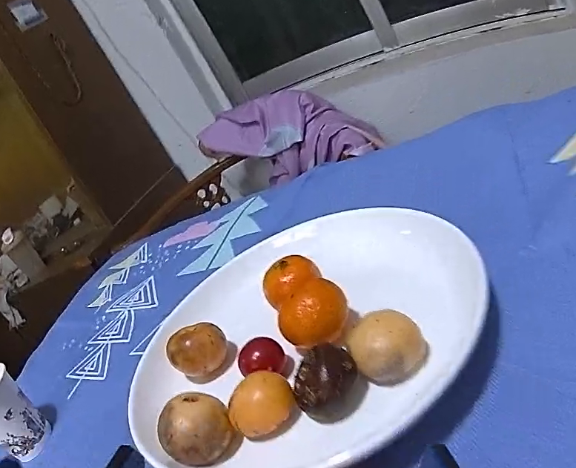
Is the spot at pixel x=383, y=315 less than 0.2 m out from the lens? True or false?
False

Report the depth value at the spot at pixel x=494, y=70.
114.8 cm.

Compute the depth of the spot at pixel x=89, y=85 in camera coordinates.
The camera is 127.8 cm from the spot at pixel x=89, y=85.

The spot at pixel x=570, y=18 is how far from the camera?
Approximately 101.0 cm.

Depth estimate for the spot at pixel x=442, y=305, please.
Somewhere near 27.3 cm.

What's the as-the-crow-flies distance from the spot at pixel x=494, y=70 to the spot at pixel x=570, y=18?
About 29.8 cm.

